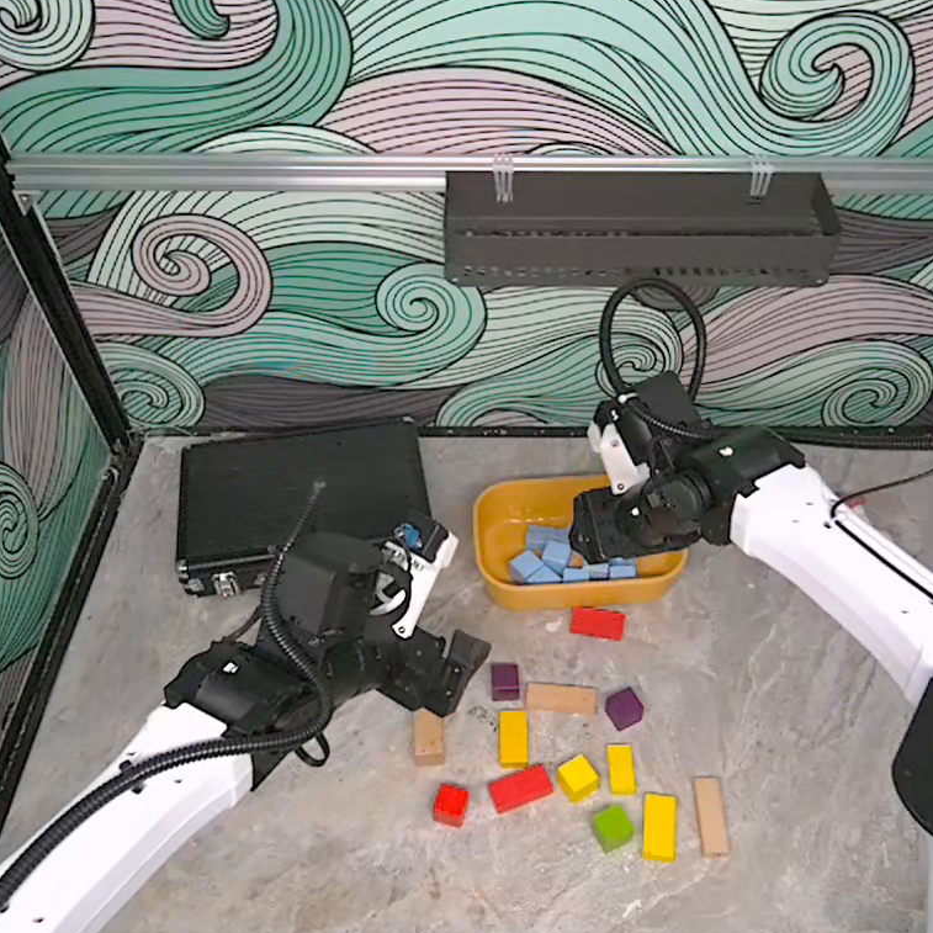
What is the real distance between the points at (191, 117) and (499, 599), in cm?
62.4
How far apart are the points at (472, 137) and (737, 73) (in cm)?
28.2
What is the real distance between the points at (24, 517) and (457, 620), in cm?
52.1
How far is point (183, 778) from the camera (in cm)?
50.0
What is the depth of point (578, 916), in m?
0.83
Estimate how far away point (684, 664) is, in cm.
100.6
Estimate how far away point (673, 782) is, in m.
0.92
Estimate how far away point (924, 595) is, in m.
0.54
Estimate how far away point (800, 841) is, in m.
0.88
